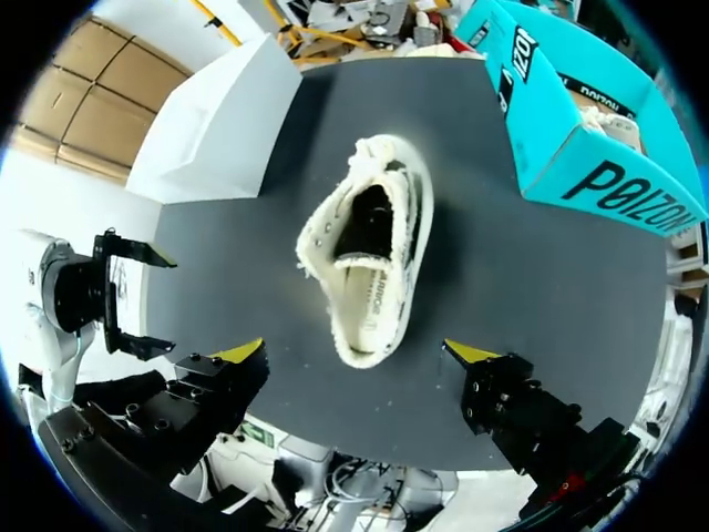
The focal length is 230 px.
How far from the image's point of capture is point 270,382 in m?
0.304

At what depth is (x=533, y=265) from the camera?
0.221m

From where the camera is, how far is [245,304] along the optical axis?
1.091 ft

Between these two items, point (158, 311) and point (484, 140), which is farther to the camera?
point (158, 311)

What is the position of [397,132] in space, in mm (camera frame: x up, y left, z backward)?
(185, -59, -293)

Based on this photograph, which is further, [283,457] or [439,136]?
[283,457]

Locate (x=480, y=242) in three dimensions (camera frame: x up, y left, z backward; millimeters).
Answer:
(24, -145, -245)

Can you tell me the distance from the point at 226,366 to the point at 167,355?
562 mm

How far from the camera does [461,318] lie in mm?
242

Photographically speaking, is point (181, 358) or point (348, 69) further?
point (181, 358)

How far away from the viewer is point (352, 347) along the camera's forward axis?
0.239 meters

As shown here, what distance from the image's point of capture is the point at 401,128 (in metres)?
0.292

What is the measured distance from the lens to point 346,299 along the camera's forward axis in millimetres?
240

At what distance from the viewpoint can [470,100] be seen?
0.864 ft

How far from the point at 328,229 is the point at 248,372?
0.156 m

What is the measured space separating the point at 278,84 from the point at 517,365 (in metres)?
0.484

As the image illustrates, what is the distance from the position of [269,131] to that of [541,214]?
432 millimetres

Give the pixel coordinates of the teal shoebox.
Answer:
(576, 150)
